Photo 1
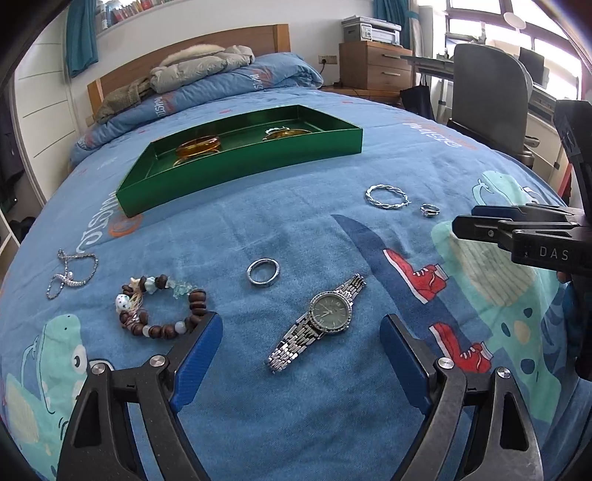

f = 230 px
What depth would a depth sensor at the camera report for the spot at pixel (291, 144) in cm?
22.8 cm.
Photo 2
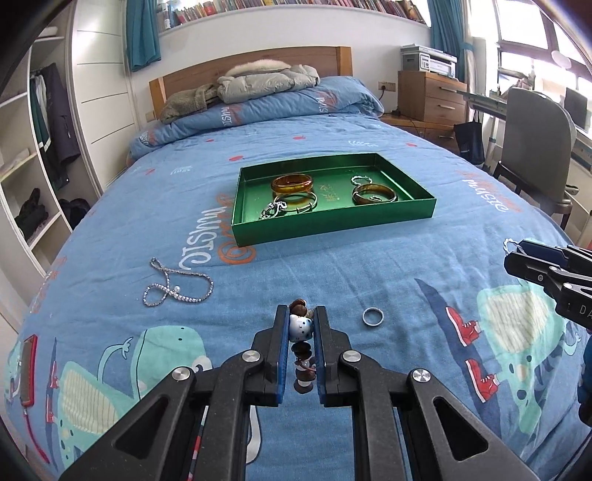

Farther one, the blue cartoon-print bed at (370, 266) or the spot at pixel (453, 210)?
The spot at pixel (453, 210).
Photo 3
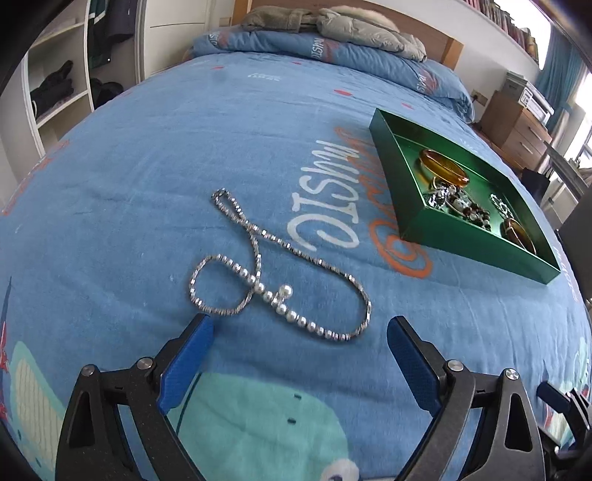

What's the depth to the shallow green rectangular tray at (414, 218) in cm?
14.3 cm.
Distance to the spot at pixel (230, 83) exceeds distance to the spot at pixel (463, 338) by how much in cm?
22.3 cm.
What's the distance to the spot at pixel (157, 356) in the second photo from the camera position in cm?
18.4 cm.
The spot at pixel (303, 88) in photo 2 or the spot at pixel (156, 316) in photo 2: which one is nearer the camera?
The spot at pixel (156, 316) in photo 2.
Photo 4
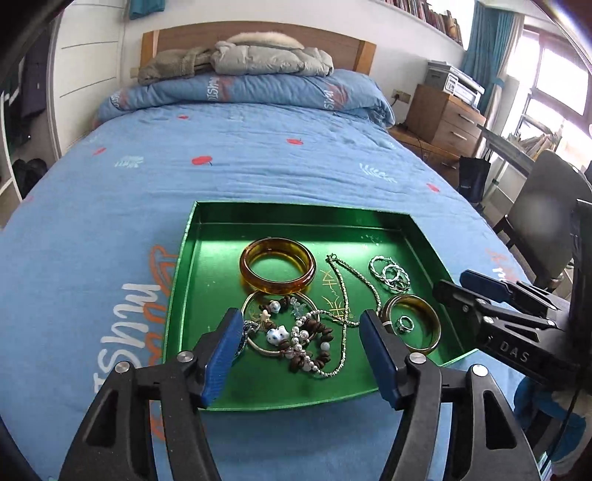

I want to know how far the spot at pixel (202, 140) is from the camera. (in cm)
46.3 cm.
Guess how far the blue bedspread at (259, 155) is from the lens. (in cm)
43.2 cm.
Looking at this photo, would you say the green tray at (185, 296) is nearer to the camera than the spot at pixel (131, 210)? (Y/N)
Y.
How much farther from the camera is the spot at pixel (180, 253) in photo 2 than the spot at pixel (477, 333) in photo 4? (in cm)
19.3 cm.
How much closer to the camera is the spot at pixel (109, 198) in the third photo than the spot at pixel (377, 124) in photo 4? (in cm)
90.6 cm.
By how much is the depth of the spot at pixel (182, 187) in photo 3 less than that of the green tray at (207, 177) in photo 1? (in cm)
6.0 cm.
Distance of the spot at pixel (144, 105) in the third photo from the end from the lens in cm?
123.0 cm.
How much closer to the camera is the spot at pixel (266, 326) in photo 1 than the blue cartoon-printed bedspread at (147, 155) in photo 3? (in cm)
5.7 cm.
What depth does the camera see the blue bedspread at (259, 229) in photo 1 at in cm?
16.9 cm.
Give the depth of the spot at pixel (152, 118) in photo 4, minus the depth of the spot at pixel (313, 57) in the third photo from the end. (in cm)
-63.0 cm.
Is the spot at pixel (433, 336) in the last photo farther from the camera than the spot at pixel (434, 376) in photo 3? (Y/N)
Y.
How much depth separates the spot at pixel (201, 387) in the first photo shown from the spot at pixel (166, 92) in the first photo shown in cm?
72.6 cm.
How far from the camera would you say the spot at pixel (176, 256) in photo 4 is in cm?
22.4 cm.
